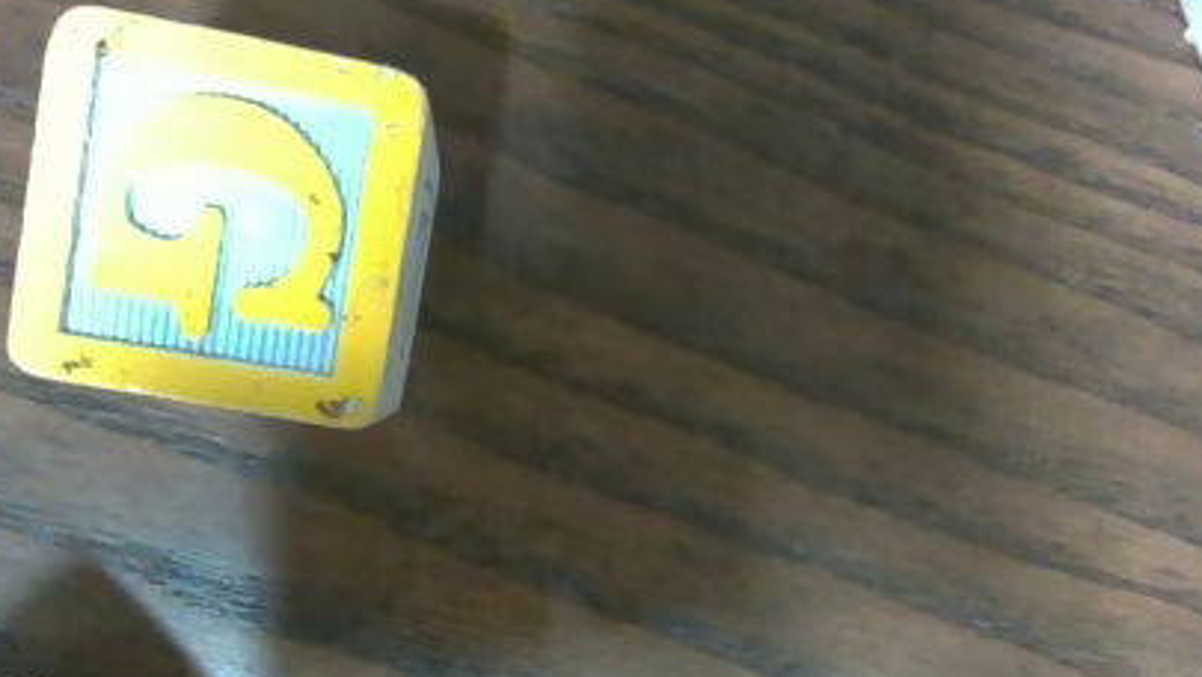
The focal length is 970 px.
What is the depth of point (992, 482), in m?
0.121
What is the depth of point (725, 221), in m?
0.114
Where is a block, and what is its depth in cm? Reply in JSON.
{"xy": [230, 209], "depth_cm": 7.9}
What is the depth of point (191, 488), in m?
0.110
